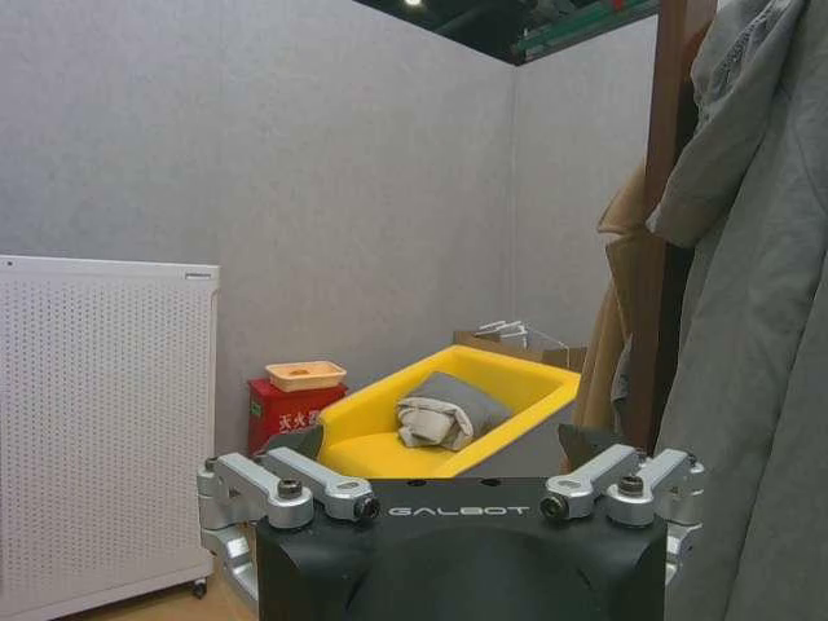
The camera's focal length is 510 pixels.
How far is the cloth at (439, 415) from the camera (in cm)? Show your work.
True size: about 35.1 cm
Opposite edges: (403, 439), (479, 390)
Size in the image = sqrt((479 - 403)^2 + (439 - 390)^2) = 90 px
Depth = focal length * true size / size in the image = 510 * 35.1 / 90 = 198.9 cm
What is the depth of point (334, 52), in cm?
213.8
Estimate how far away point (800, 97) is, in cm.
33.3
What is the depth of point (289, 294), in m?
2.140
